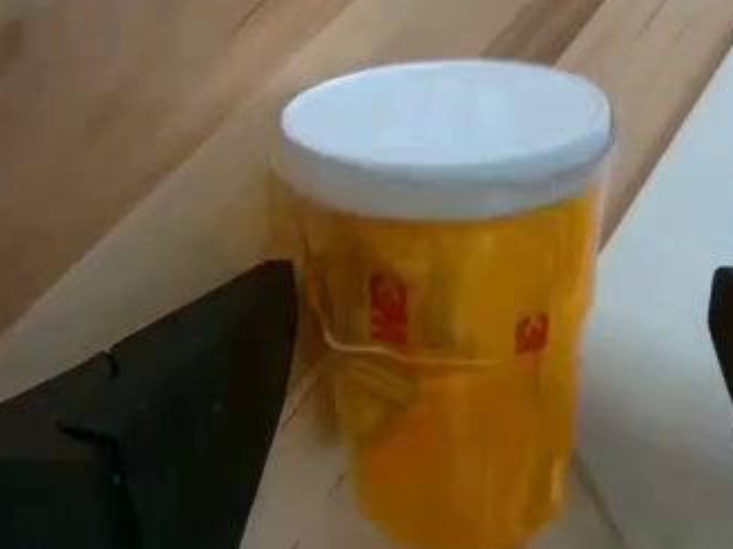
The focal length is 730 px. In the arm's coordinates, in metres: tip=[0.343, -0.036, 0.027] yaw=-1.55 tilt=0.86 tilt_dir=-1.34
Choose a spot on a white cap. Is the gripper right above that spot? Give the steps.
White cap: pixel (445, 139)
Going straight down, the gripper lands at: (515, 303)
Error right in the picture ≈ -0.016 m
Error up in the picture ≈ 0.026 m
Picture right, in the arm's axes = (cos(yaw), sin(yaw)) = (cos(-1.55), sin(-1.55)) = (0.021, -1.000)
Picture up, in the arm's axes = (-sin(yaw), cos(yaw)) = (1.000, 0.021)
Move = error right * picture right + error up * picture up = -0.016 * (0.021, -1.000) + 0.026 * (1.000, 0.021) = (0.026, 0.017) m
Goal = tip + move = (0.343, -0.036) + (0.026, 0.017) = (0.369, -0.019) m
Length of the move = sqrt(0.026^2 + 0.017^2) = 0.031 m
Lined up (within 0.02 m)? 0.031 >= 0.02, so no
